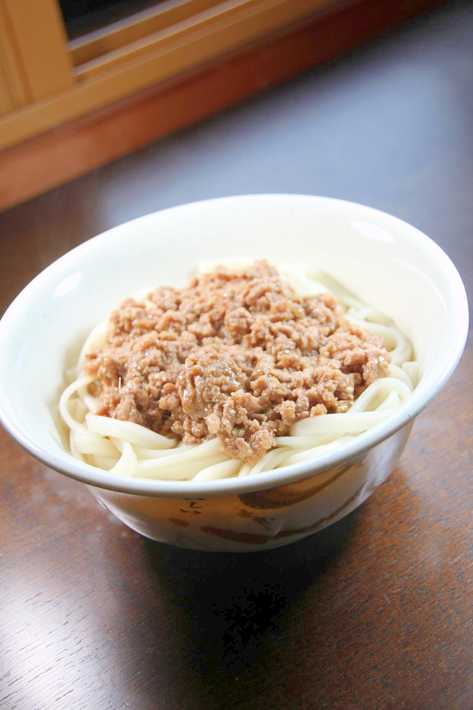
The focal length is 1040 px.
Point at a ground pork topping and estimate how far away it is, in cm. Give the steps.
Position in the image: (232, 361)
Opposite edges: (85, 367), (388, 353)
Span in the image = √((388 - 85)² + (367 - 353)²) = 303 px
Actual span ≈ 12.0 cm
Depth = focal length × actual span / span in the image = 1040 × 12.0 / 303 = 41.2 cm
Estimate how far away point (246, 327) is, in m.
0.42
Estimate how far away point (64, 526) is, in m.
0.42
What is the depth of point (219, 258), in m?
0.48
